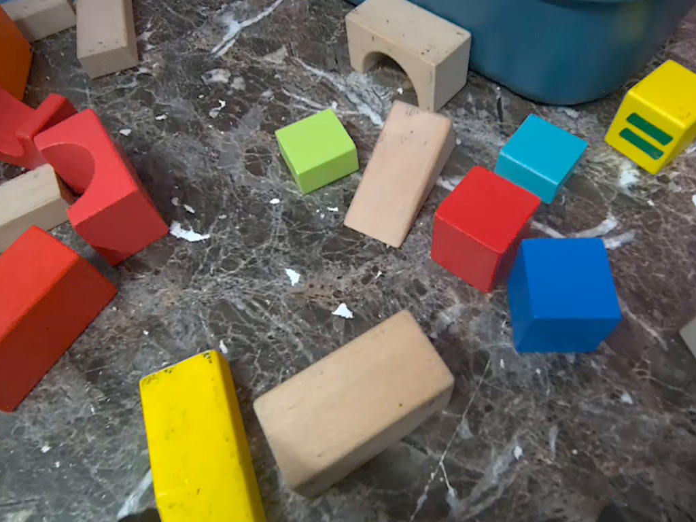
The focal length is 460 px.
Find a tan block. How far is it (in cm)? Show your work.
Pixel: (365, 395)
Edges: (273, 454), (437, 354)
Apparent span = √((437 − 273)² + (454 − 354)²) = 192 px
Actual span ≈ 5.9 cm
Depth = focal length × actual span / apparent span = 460 × 5.9 / 192 = 14.1 cm
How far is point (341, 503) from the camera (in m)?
0.158
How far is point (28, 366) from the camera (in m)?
0.179
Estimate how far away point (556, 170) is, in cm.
20.0
